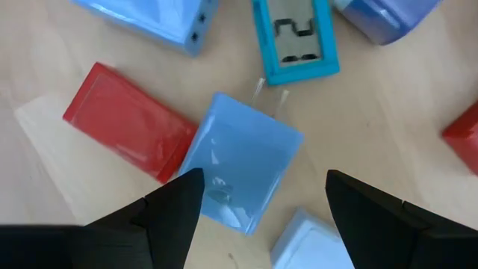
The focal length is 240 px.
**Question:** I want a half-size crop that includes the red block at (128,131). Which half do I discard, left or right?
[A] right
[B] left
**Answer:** A

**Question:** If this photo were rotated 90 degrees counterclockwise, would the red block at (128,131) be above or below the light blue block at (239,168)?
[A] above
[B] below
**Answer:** B

